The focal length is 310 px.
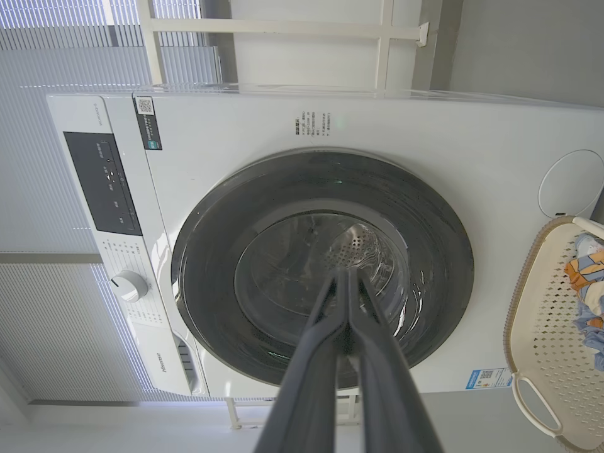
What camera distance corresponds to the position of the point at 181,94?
400 millimetres

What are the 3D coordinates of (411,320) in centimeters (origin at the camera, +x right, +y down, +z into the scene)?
(18.9, 16.4, 52.0)

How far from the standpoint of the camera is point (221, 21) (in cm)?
103.6

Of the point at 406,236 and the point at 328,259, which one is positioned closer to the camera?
the point at 406,236

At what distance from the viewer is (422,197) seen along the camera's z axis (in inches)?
15.62

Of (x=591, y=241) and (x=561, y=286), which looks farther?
(x=561, y=286)

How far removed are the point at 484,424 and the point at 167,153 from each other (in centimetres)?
101.4

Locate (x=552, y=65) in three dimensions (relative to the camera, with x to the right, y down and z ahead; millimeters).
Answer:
(505, -327, 562)

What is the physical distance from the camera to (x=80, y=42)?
1277mm

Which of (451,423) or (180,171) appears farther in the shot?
(451,423)

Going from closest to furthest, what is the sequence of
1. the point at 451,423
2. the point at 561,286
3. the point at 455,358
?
the point at 561,286 → the point at 455,358 → the point at 451,423

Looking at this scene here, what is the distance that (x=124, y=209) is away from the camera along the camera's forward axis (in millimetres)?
481

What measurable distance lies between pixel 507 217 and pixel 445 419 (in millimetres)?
916

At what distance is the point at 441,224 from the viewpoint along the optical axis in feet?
1.361

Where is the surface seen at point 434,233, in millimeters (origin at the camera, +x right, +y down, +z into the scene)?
(189, 11, 425)

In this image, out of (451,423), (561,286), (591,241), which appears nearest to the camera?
(591,241)

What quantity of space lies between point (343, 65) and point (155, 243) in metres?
0.953

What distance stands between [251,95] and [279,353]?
441 millimetres

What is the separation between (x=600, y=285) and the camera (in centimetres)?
35.2

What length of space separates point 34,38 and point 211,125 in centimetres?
142.9

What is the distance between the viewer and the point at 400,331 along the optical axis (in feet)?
1.738

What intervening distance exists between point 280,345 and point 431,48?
103.0 cm

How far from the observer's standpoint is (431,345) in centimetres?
53.5
